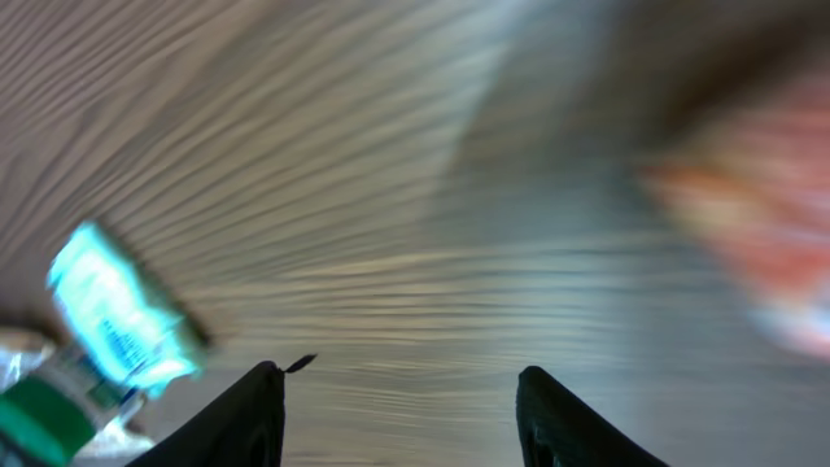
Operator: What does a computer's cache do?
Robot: It keeps frequently used data close at hand so it can be accessed faster.
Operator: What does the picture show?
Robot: A dark two-fingered gripper is over a wood-grain surface, with a shiny turquoise packet and a green object on the left and a blurry reddish-orange item on the right.
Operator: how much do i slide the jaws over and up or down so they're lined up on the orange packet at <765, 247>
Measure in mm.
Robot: Shift it 104 millimeters right and 16 millimeters up.
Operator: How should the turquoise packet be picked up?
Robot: Pinch it gently across its narrower side, so it isn't crushed or torn.
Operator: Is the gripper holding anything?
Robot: No, the gripper's fingers are open with nothing held between them.
